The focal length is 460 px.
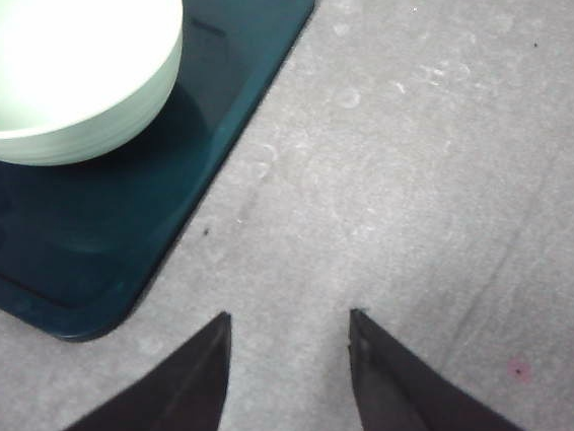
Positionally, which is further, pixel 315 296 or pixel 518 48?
pixel 518 48

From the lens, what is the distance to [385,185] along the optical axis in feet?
0.808

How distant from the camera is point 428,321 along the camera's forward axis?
213 millimetres

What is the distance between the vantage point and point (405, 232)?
23.3 cm

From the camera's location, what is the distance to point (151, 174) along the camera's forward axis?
0.799 feet

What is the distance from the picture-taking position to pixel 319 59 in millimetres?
288

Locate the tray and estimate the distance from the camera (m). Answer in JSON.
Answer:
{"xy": [109, 237], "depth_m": 0.227}

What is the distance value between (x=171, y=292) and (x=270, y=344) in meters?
0.053

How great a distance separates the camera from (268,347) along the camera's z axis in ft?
0.679

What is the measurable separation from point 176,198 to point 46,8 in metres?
0.126

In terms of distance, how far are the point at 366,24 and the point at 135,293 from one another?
22.1 cm

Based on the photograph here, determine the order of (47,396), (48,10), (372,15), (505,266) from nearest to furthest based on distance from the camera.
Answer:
(47,396) < (505,266) < (48,10) < (372,15)

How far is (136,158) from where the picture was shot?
248 mm

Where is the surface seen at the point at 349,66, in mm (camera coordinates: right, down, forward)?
(39, -93, 285)

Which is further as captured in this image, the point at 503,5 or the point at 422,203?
the point at 503,5

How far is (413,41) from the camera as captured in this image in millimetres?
296

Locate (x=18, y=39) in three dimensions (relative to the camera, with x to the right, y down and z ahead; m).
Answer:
(-0.142, -0.094, 0.245)

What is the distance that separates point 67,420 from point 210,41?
222mm
